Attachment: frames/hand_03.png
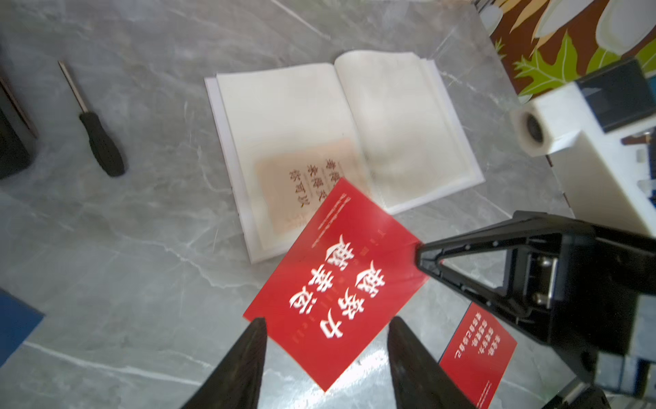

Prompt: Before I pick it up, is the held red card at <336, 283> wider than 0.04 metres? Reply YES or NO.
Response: YES

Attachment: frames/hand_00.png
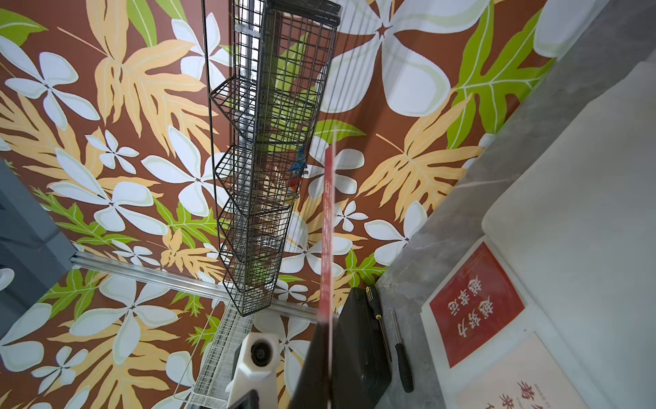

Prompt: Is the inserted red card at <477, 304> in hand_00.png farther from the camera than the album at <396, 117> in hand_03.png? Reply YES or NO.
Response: NO

